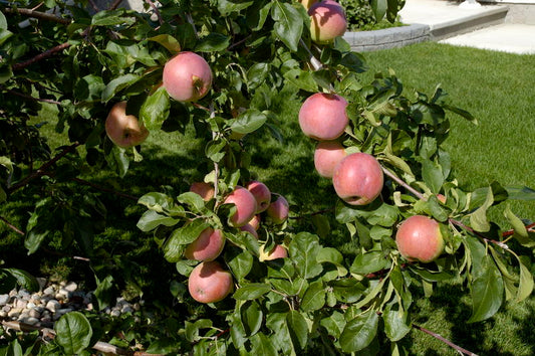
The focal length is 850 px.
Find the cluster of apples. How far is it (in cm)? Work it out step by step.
Position in the image: (214, 239)
Endpoints: (192, 297), (266, 186)
Span in the image = √((266 - 192)² + (297 - 186)²) = 133 px
Actual span ≈ 20.2 cm
Depth = focal length × actual span / span in the image = 850 × 20.2 / 133 = 129.1 cm
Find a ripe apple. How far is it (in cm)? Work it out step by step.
Position in the image: (358, 179)
Endpoints: (351, 204), (364, 153)
Span in the image = √((364 - 351)² + (204 - 153)²) = 53 px
Actual span ≈ 7.3 cm
Depth = focal length × actual span / span in the image = 850 × 7.3 / 53 = 117.1 cm
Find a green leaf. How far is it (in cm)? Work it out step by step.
Position in the image: (486, 291)
Endpoints: (480, 321), (491, 256)
Span in the image = √((491 - 480)² + (321 - 256)²) = 66 px
Actual span ≈ 8.3 cm
Depth = focal length × actual span / span in the image = 850 × 8.3 / 66 = 106.9 cm
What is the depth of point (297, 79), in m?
1.234
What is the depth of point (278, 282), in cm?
124.7
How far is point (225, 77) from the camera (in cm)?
140.7
